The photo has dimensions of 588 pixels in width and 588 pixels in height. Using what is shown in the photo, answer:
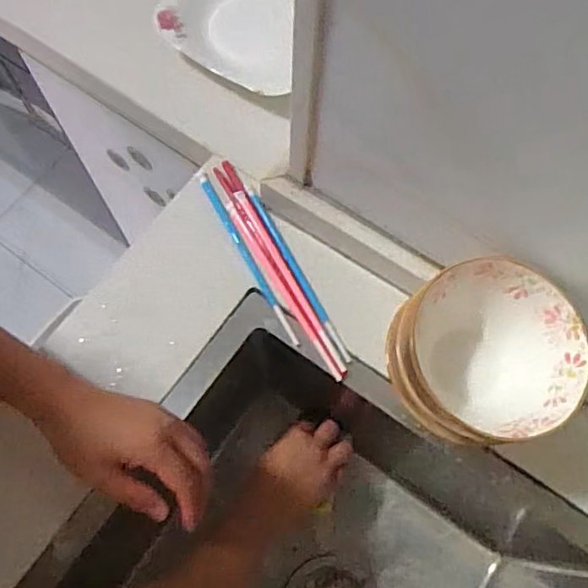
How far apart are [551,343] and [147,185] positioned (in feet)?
2.04

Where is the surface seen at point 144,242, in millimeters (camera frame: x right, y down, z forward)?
(-144, -49, 546)

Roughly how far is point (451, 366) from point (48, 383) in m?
0.30

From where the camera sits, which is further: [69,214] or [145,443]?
[69,214]

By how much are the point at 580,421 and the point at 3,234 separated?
4.738 feet

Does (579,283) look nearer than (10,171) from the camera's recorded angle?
Yes

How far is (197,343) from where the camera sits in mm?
511

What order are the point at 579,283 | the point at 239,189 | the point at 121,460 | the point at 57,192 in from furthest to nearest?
1. the point at 57,192
2. the point at 239,189
3. the point at 579,283
4. the point at 121,460

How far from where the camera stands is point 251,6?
659mm

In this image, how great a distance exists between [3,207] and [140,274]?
3.871ft

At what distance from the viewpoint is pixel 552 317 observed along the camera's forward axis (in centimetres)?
41.1

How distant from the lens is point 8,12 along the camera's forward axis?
2.103 ft

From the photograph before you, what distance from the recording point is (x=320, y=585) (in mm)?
632

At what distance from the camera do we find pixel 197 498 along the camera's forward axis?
1.338 feet

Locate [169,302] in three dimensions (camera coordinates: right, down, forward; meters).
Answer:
(-0.116, 0.008, 0.527)

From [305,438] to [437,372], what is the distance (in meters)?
0.18

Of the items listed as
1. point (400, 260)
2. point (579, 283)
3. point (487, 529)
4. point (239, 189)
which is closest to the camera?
point (579, 283)

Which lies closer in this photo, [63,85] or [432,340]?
[432,340]

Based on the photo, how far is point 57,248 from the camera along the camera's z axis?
1456 millimetres

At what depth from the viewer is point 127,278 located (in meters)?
0.54

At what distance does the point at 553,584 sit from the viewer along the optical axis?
58.9cm

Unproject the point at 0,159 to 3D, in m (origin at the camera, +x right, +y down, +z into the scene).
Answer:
(-0.781, -0.358, 1.507)

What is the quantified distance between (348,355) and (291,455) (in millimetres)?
127
